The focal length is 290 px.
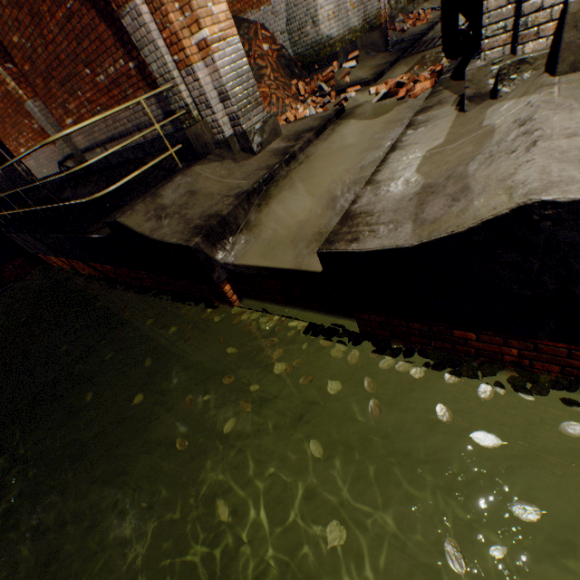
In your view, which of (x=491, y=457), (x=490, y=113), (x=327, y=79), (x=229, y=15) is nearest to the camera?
(x=490, y=113)

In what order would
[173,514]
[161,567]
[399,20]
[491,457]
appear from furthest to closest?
[399,20] > [173,514] > [161,567] > [491,457]

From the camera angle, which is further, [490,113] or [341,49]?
[341,49]

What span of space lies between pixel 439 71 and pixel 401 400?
208 inches

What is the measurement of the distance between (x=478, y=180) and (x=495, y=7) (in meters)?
1.98

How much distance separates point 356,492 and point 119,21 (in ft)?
27.6

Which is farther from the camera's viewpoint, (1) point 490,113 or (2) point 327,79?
(2) point 327,79

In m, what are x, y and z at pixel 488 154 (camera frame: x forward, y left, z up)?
(2.01, -1.38, 0.94)

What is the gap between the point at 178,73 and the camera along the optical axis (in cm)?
439

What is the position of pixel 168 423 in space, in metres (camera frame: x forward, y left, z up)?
(7.73, 3.25, -3.57)

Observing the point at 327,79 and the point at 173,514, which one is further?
the point at 327,79

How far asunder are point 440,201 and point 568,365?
1407 mm

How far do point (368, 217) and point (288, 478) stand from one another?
5369 millimetres

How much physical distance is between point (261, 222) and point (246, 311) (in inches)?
46.4

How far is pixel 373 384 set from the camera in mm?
2514

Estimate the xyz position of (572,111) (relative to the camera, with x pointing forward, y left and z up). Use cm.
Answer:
(176, -171, 108)

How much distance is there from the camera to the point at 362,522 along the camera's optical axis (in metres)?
4.71

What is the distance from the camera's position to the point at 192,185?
14.1 feet

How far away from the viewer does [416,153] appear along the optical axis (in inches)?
113

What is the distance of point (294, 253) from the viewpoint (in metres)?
3.08

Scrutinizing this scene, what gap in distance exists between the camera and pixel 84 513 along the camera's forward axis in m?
7.12

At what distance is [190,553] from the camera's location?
219 inches

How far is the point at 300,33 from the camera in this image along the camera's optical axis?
25.6ft
